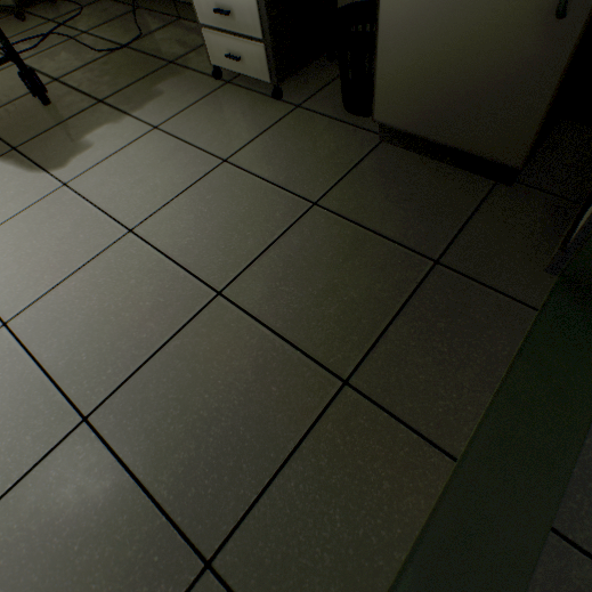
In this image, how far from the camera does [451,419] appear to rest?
887mm

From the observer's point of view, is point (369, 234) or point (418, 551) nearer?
point (418, 551)

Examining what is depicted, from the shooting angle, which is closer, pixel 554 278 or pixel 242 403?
pixel 242 403

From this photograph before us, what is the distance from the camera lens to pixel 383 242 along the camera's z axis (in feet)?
4.03

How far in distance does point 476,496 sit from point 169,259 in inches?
44.7

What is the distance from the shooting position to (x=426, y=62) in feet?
3.78

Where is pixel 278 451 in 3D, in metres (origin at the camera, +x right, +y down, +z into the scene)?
(-0.04, 0.38, 0.90)

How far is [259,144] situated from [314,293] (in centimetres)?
86

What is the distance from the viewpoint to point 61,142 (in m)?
1.84

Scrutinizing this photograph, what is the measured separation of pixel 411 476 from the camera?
32.7 inches

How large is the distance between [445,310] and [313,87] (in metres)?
1.43

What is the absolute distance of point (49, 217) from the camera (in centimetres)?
152

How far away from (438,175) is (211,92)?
51.3 inches

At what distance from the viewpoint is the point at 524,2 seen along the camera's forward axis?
2.93 ft

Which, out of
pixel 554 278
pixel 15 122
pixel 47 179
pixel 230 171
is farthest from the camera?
pixel 15 122

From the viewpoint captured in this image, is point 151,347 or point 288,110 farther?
point 288,110

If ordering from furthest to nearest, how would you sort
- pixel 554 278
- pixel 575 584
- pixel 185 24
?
pixel 185 24 > pixel 554 278 > pixel 575 584

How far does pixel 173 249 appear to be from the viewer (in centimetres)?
133

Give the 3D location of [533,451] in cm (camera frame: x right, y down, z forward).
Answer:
(53, 35, 80)

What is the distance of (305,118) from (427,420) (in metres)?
1.44

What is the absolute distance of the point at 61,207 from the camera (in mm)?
1549

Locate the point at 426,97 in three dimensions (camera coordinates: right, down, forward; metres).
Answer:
(0.45, -0.69, 1.23)

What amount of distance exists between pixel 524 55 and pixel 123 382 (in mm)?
1440
